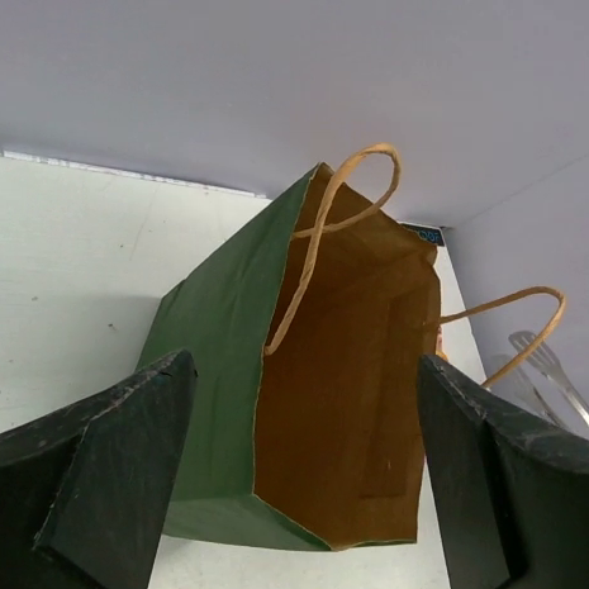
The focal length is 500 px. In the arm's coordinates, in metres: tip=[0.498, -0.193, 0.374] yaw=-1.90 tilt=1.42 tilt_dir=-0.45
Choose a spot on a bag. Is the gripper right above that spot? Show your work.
Bag: pixel (303, 456)
Spot straight below the gripper: (41, 493)
Error right in the image ≈ 0.146 m
Error up in the image ≈ 0.024 m
Image right, in the arm's axes = (cos(yaw), sin(yaw)) = (cos(-1.90), sin(-1.90)) = (-0.323, -0.946)
Image up, in the arm's axes = (-sin(yaw), cos(yaw)) = (0.946, -0.323)
Move = error right · image right + error up · image up = 0.146 · (-0.323, -0.946) + 0.024 · (0.946, -0.323) = (-0.024, -0.146) m
Goal = tip + move = (0.498, -0.193) + (-0.024, -0.146) = (0.474, -0.339) m
Length of the move = √((-0.024)² + (-0.146)²) = 0.148 m
Lined up (within 0.02 m)? 0.148 ≥ 0.02, so no
